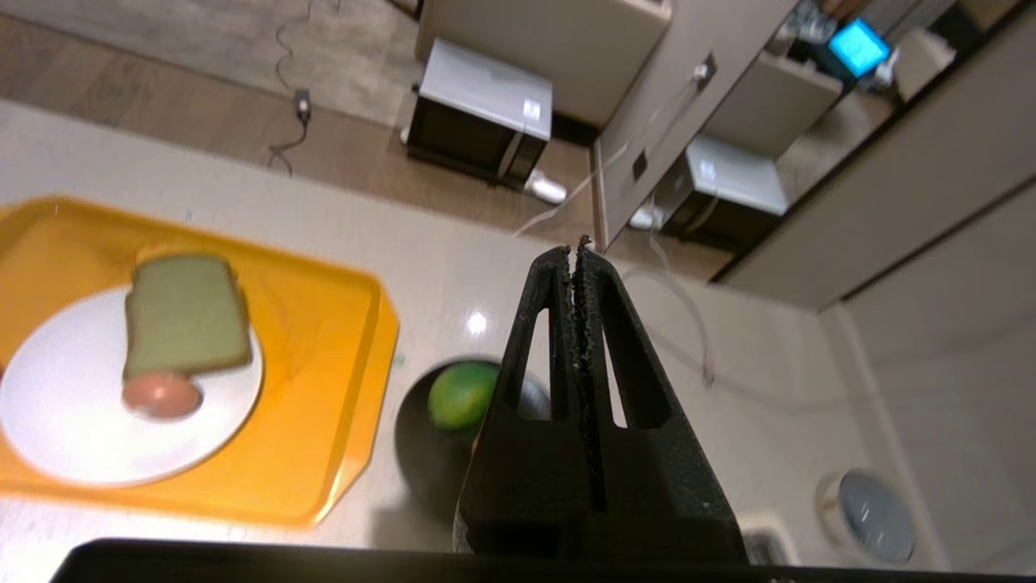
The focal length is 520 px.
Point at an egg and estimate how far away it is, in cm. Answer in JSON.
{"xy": [159, 393], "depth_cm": 46.5}
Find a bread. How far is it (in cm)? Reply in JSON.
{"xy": [184, 302], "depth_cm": 52.0}
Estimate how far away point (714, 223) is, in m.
2.290
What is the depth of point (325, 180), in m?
1.736
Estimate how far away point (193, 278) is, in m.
0.531
